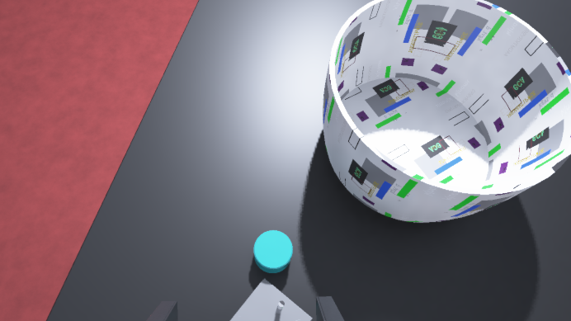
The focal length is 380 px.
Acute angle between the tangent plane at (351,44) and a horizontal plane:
87 degrees
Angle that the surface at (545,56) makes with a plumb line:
0 degrees
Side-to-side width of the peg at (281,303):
0.4 centimetres
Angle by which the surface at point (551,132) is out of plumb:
2 degrees
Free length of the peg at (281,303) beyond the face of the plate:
5.5 centimetres
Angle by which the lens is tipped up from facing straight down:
27 degrees
